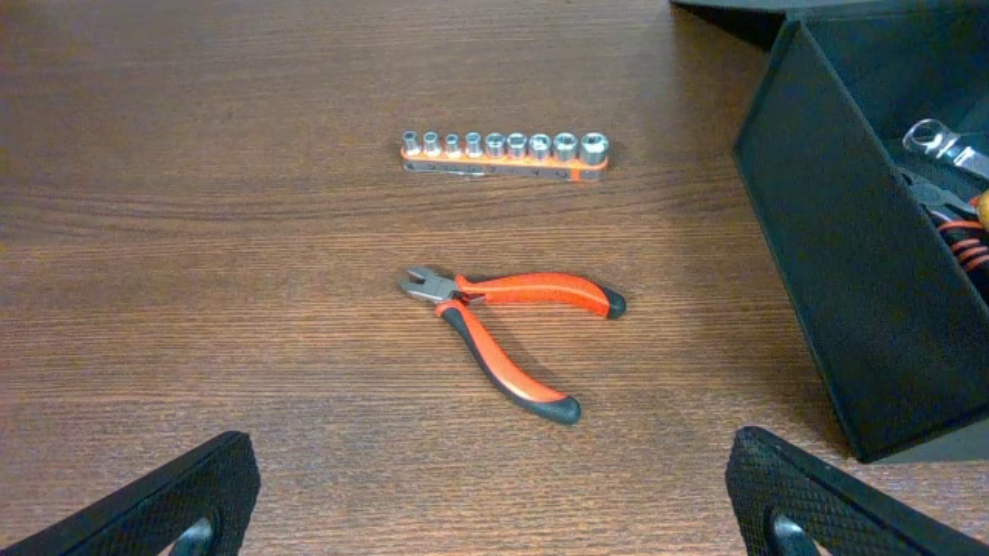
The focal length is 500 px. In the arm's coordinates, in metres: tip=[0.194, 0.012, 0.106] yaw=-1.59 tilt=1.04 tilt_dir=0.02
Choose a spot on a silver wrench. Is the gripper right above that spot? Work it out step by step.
Silver wrench: at (932, 139)
Going straight down, the gripper lands at: (512, 534)
Offset right in the image ≈ 0.235 m
Offset up in the image ≈ 0.195 m
Image right, in the arm's axes = (cos(yaw), sin(yaw)) = (cos(-1.59), sin(-1.59)) = (-0.019, -1.000)
Image up, in the arm's axes = (-sin(yaw), cos(yaw)) = (1.000, -0.019)
Move = offset right * image right + offset up * image up = 0.235 * (-0.019, -1.000) + 0.195 * (1.000, -0.019) = (0.191, -0.239) m
New position = tip + move = (0.194, 0.012) + (0.191, -0.239) = (0.385, -0.227) m
Distance to move = sqrt(0.191^2 + (-0.239)^2) = 0.306 m
Lined up (within 0.02 m)? 0.306 >= 0.02, so no
